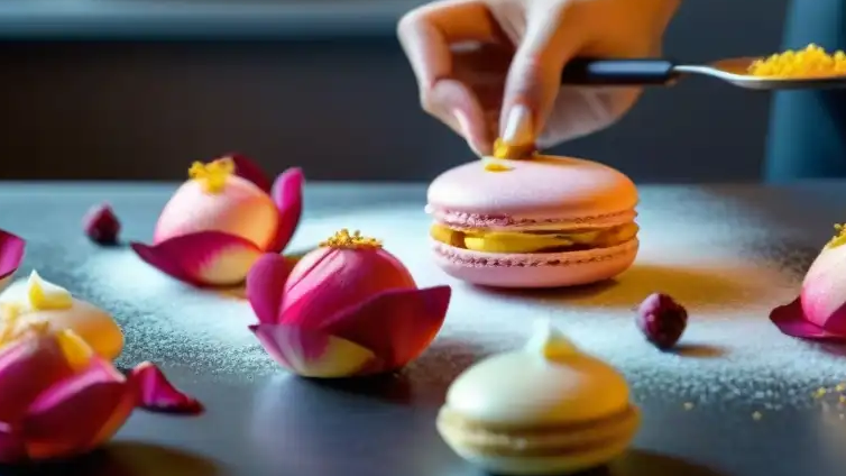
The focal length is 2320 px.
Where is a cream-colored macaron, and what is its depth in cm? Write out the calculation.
Pixel: (540, 410)
Opposite edges: (439, 417), (634, 405)
Size in pixels = sqrt((634 - 439)^2 + (417 - 405)^2) = 195 px
True size: about 5.8 cm
Depth = focal length * true size / size in pixels = 2320 * 5.8 / 195 = 69.0 cm
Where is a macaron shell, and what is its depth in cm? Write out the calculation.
Pixel: (532, 193)
Opposite edges: (429, 195), (637, 191)
Size in pixels = sqrt((637 - 429)^2 + (195 - 191)^2) = 208 px
True size: about 7.7 cm
Depth = focal length * true size / size in pixels = 2320 * 7.7 / 208 = 85.9 cm
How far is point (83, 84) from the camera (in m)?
1.63
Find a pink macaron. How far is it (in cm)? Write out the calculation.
Pixel: (533, 221)
Opposite edges: (434, 219), (636, 226)
Size in pixels = sqrt((636 - 434)^2 + (226 - 219)^2) = 202 px
True size: about 7.5 cm
Depth = focal length * true size / size in pixels = 2320 * 7.5 / 202 = 86.1 cm
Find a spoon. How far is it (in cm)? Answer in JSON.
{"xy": [719, 71], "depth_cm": 91.6}
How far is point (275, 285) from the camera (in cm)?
79.0
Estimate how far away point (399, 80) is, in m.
1.62
